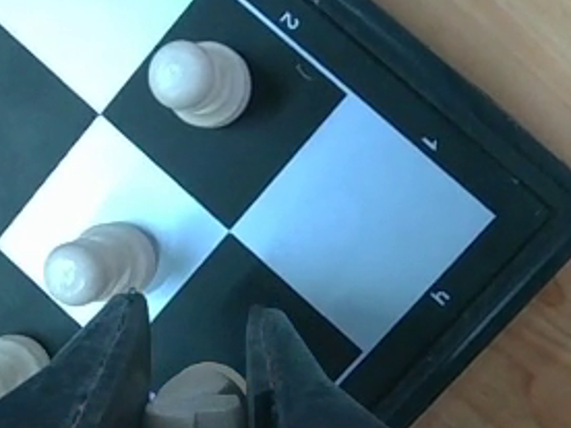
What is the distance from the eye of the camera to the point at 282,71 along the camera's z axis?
172 millimetres

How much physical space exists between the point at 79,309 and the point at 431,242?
7.2 centimetres

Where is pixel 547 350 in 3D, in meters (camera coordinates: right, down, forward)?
(0.054, 0.028, 0.188)

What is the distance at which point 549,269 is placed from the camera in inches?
6.57

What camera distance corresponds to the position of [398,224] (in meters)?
0.17

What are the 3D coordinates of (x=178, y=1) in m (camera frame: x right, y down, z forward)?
(-0.021, -0.042, 0.174)

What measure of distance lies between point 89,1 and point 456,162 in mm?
79

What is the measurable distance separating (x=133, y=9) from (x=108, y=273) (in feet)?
0.18

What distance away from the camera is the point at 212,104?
0.16 metres

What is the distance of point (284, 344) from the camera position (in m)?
0.12

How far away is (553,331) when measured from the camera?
18.8 centimetres

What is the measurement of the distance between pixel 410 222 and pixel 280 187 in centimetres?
2.6

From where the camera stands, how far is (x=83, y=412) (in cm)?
9.4

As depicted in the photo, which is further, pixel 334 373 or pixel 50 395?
pixel 334 373

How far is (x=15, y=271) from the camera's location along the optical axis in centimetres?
18.2

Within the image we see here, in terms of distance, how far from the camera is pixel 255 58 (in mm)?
173

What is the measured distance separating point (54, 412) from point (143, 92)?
0.09m

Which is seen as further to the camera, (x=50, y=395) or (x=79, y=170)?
(x=79, y=170)

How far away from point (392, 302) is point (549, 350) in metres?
0.04

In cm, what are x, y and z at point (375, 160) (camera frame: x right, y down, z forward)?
(1.7, -1.0, 17.1)
